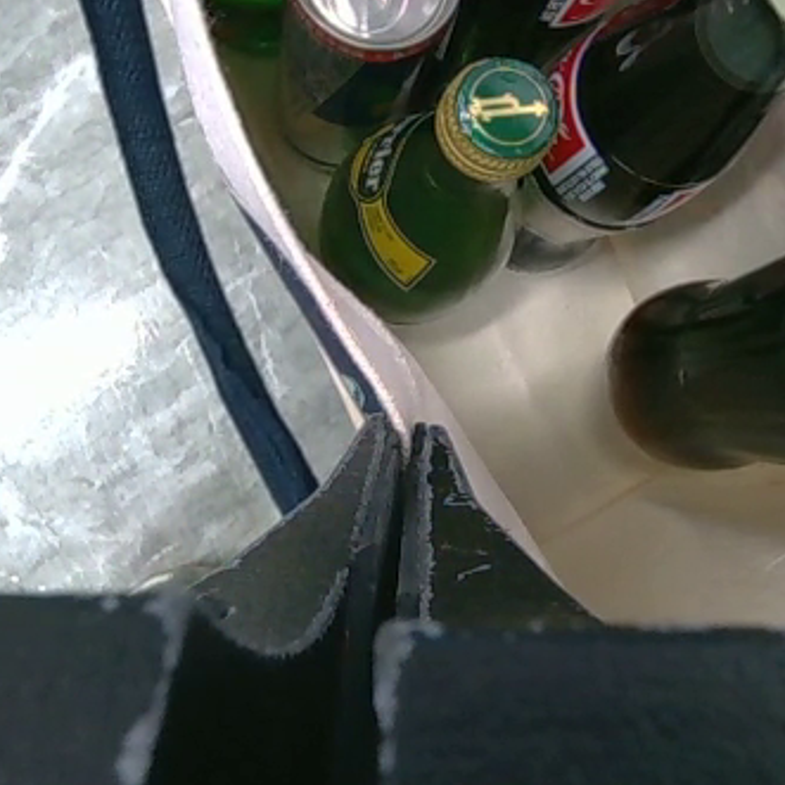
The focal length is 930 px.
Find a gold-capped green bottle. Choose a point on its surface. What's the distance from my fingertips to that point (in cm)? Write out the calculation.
Where the fingertips would meet: pixel (412, 443), depth ≈ 14.9 cm
Gold-capped green bottle: pixel (418, 202), depth ≈ 26.0 cm
Forward = object depth − fingertip depth = 26.0 − 14.9 = 11.1 cm
Right of the fingertips ≈ -0.3 cm
Down from the fingertips ≈ -5.4 cm
Total distance = √(forward² + right² + down²) = √(11.1² + (-0.3)² + (-5.4)²) = 12.3 cm
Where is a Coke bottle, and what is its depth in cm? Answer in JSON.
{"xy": [667, 88], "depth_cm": 23.6}
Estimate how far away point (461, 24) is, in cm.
29.4
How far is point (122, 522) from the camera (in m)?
0.367
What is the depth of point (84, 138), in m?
0.377
